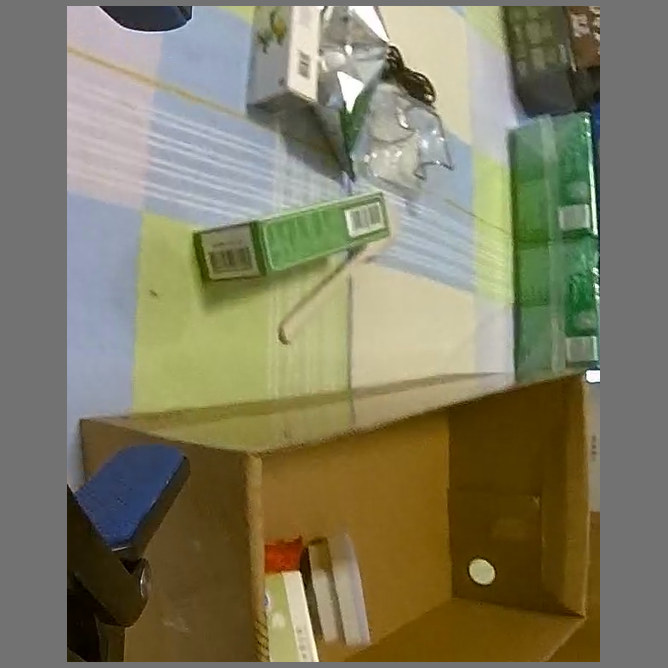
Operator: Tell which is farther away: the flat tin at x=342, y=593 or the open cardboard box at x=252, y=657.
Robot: The flat tin.
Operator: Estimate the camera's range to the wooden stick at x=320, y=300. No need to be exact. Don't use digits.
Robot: Four hundred thirty-one millimetres.
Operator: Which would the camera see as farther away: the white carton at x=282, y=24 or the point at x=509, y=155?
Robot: The point at x=509, y=155.
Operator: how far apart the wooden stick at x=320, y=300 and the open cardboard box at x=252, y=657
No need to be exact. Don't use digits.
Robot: Two hundred sixty millimetres.
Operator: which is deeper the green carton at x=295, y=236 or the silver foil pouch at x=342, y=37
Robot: The silver foil pouch.
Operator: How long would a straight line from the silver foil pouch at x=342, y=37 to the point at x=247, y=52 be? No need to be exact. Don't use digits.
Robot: Seventy-four millimetres.
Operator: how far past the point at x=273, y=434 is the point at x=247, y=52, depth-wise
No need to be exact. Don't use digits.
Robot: One hundred thirty-eight millimetres.
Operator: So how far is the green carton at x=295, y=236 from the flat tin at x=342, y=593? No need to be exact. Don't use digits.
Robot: Two hundred eleven millimetres.
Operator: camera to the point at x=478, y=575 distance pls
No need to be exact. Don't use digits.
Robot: Five hundred twenty-five millimetres.
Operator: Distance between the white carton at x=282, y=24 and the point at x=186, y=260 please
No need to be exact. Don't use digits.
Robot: One hundred sixty-four millimetres.
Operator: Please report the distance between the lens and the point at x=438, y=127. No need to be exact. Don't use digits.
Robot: Four hundred ninety-eight millimetres.
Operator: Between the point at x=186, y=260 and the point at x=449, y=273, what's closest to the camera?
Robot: The point at x=186, y=260.
